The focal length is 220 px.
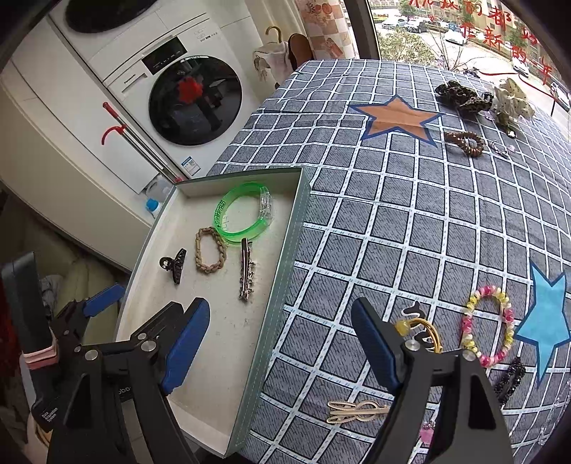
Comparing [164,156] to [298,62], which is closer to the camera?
[298,62]

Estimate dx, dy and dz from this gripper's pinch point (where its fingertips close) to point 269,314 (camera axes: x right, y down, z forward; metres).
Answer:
(-0.009, 0.020, 0.039)

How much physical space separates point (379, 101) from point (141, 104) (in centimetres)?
100.0

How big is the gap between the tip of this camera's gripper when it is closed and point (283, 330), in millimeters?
71

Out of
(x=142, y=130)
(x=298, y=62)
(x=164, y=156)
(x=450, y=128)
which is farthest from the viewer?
(x=164, y=156)

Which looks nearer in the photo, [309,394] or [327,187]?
[309,394]

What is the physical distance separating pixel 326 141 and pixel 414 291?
22.4cm

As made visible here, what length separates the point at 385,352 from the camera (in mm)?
69

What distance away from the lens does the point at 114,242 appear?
30.26 inches

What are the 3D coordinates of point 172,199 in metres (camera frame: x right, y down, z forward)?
(-0.165, -0.068, 0.304)

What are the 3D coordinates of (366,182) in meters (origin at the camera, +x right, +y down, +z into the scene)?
(0.097, -0.068, 0.225)

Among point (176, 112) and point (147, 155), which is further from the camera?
point (176, 112)

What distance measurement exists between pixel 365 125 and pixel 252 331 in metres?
0.30

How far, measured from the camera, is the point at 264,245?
0.23 metres

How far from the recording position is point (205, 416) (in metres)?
0.17

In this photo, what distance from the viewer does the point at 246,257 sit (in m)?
0.22

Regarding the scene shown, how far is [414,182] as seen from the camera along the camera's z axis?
203 mm

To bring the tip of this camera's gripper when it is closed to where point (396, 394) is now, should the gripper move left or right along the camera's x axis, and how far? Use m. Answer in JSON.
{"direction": "right", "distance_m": 0.039}

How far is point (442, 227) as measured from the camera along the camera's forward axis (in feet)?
0.56

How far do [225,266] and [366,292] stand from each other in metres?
0.15

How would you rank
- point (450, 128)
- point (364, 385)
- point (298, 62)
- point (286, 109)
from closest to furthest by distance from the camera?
point (364, 385) → point (450, 128) → point (286, 109) → point (298, 62)

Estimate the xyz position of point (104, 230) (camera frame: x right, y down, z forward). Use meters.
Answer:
(-0.739, -0.055, 0.707)

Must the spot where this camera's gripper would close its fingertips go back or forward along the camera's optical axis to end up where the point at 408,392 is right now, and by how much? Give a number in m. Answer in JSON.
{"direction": "back", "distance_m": 0.082}

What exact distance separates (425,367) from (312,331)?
0.13m

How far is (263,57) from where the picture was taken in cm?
76.1

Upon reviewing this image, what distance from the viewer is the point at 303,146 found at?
0.29 metres

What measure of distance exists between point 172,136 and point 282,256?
106.9 cm
